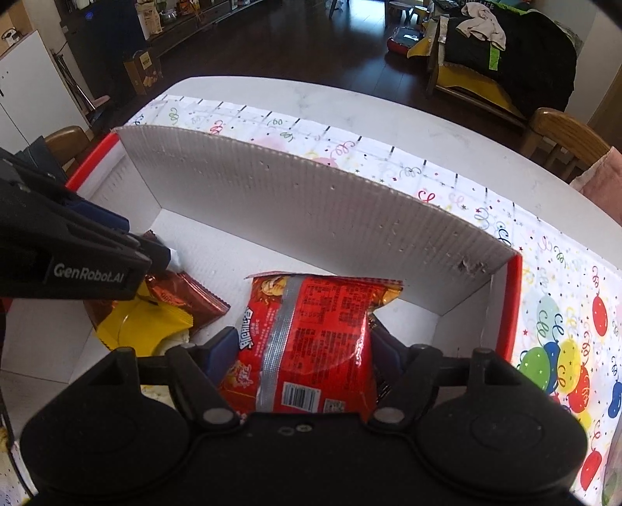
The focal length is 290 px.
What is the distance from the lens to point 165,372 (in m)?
0.080

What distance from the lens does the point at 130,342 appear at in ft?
0.485

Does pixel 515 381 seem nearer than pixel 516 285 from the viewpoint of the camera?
Yes

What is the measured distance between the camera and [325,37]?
193.2 centimetres

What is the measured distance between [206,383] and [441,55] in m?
1.785

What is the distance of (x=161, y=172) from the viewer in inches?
8.00

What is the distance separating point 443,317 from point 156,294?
8.08 inches

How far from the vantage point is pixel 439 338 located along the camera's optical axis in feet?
0.623

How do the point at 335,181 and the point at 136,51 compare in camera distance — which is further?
the point at 136,51

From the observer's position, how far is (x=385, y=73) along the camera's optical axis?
5.360 feet

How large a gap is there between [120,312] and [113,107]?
2.240 meters

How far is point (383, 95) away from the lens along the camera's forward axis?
1.505m

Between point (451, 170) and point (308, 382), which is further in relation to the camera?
point (451, 170)

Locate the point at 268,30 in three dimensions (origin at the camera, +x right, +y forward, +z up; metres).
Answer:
(-0.344, 2.071, 2.230)

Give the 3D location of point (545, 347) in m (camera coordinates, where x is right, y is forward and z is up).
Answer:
(0.225, 0.194, -0.077)

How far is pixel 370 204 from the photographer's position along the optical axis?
0.147 m

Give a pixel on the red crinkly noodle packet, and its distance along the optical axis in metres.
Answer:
[311,335], 0.151 metres

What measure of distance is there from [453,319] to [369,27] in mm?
3098
